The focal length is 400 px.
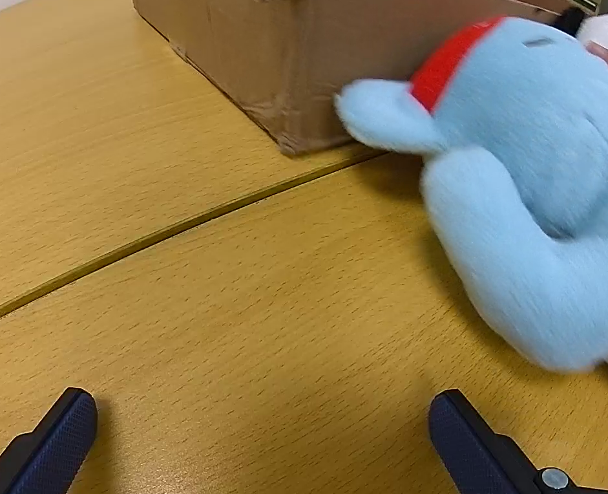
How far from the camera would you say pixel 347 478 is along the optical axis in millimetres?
103

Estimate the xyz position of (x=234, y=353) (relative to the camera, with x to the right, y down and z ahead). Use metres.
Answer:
(-0.023, 0.035, 0.126)

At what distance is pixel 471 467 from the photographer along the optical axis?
0.267 ft

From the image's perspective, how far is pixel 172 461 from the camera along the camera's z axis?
0.329ft

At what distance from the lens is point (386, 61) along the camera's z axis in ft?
0.564

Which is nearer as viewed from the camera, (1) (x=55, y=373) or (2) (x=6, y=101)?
(1) (x=55, y=373)

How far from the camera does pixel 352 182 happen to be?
18.4 cm

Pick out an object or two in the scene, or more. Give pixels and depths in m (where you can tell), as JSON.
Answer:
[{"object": "box", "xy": [322, 44]}, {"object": "table", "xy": [44, 193], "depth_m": 0.162}, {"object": "blue plush", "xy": [548, 193], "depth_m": 0.122}]

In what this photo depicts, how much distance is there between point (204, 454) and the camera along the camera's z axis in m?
0.103

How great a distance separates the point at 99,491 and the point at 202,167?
0.143 m

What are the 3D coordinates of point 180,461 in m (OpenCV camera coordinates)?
(-0.035, 0.063, 0.101)

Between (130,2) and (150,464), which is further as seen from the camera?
(130,2)

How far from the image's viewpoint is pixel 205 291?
5.51 inches

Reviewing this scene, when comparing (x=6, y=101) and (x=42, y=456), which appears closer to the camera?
(x=42, y=456)

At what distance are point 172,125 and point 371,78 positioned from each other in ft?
0.349

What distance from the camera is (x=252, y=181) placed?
17.8cm

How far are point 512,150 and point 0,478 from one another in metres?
0.180

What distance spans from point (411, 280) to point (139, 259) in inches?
4.17
